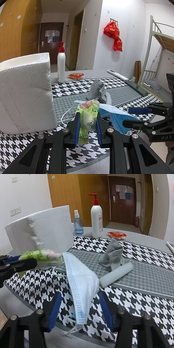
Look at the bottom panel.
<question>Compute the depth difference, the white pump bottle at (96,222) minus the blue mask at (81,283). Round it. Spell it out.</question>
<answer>twenty-three centimetres</answer>
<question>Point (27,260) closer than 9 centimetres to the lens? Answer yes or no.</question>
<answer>no</answer>
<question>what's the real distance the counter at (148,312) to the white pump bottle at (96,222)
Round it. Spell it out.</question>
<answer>thirty-six centimetres</answer>
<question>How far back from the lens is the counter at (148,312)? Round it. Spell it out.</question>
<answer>thirteen centimetres</answer>
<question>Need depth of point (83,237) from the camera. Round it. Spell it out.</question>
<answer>forty-three centimetres</answer>
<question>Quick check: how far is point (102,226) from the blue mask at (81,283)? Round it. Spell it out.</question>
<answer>thirty-four centimetres</answer>
